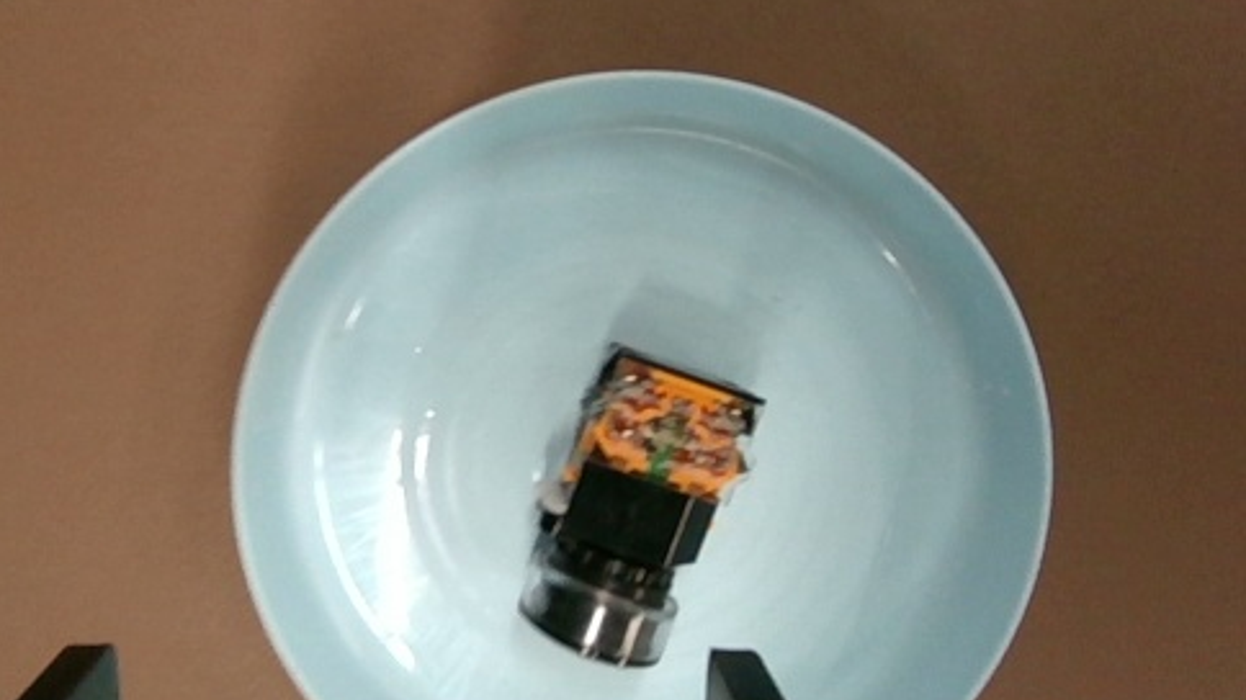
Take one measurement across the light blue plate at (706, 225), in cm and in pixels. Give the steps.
True size ≈ 18.4 cm
Edges: (268, 634), (1008, 290)
Apparent size = sqrt((1008 - 268)^2 + (634 - 290)^2) = 816 px
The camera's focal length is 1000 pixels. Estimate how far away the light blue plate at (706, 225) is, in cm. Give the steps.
Depth = focal length * true size / apparent size = 1000 * 18.4 / 816 = 22.5 cm
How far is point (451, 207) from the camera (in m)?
0.231
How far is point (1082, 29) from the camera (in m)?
0.228
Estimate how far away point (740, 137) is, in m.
0.224
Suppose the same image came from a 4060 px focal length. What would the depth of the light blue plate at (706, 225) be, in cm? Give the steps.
Depth = focal length * true size / apparent size = 4060 * 18.4 / 816 = 91.5 cm
